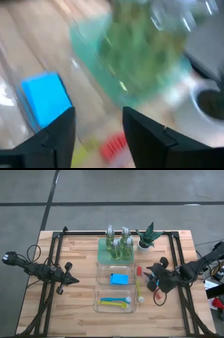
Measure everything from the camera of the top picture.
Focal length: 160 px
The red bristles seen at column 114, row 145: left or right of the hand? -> Right, as far as I can tell.
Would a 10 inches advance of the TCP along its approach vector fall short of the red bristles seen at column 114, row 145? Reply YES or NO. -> NO.
